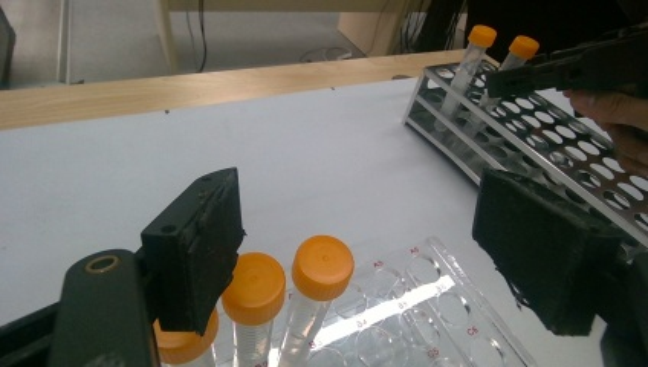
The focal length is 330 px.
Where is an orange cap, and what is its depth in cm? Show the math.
Pixel: (255, 292)
Edges: (242, 323), (271, 257)
Span in pixels = sqrt((271 - 242)^2 + (323 - 257)^2) = 72 px
Physical span ≈ 2.2 cm
Depth = focal length * physical span / span in pixels = 330 * 2.2 / 72 = 10.1 cm
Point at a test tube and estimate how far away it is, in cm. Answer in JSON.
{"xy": [323, 263], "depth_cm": 11.2}
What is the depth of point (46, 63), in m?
1.54
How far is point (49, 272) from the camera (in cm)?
21.3
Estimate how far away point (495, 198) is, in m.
0.09
